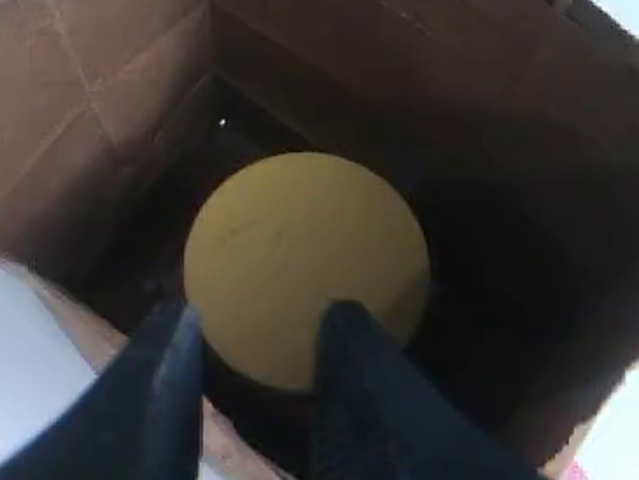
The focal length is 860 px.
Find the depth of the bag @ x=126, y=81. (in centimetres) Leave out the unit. 35.8
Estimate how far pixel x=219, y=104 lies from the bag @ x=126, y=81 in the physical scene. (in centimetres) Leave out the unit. 12.2
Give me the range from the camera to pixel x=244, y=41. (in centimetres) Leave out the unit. 39.5
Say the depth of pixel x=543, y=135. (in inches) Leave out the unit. 12.2
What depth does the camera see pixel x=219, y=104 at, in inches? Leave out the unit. 18.8
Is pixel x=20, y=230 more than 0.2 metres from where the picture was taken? yes
